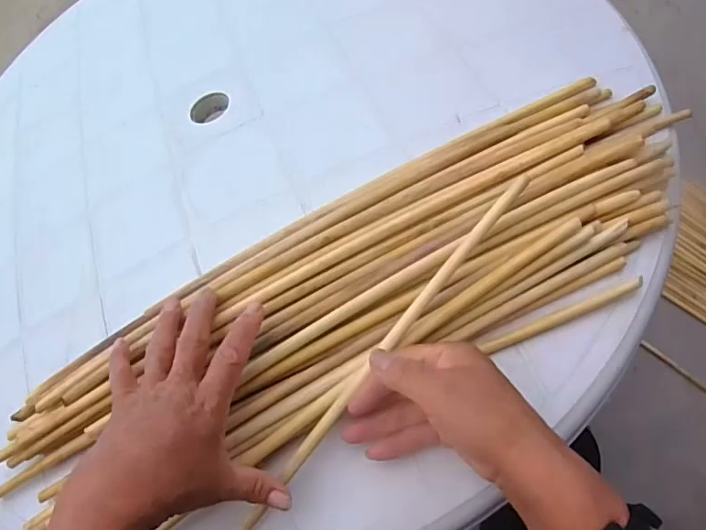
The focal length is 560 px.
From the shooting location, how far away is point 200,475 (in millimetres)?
294

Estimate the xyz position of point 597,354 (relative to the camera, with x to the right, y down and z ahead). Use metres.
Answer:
(0.177, 0.061, 0.376)

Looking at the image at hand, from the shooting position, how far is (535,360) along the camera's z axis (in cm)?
38.1

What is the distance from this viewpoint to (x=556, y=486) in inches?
10.62

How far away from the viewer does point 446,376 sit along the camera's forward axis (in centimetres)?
30.9

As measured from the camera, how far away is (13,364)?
18.61 inches

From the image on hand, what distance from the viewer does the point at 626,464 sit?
1028mm

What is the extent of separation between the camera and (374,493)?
0.36 meters

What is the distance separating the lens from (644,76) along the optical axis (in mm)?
501

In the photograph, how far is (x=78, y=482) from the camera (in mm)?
256
